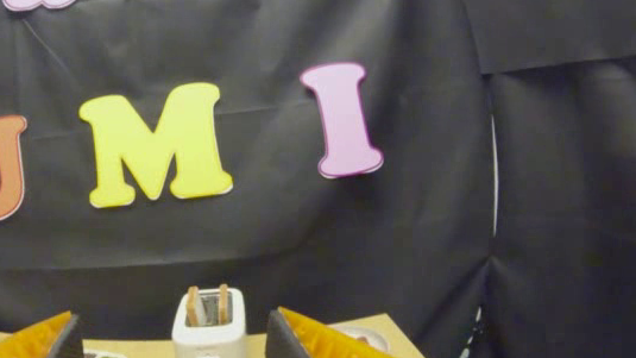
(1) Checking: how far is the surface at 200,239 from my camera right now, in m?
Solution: Somewhere near 0.866 metres.
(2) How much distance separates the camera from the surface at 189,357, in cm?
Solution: 54.3 centimetres.
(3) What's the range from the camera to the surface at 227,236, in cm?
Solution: Roughly 88.3 centimetres from the viewpoint.
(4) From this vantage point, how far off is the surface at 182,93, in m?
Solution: Maybe 0.859 metres.
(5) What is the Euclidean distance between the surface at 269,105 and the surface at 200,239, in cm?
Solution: Roughly 40.6 centimetres.
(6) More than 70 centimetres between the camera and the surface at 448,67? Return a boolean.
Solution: true
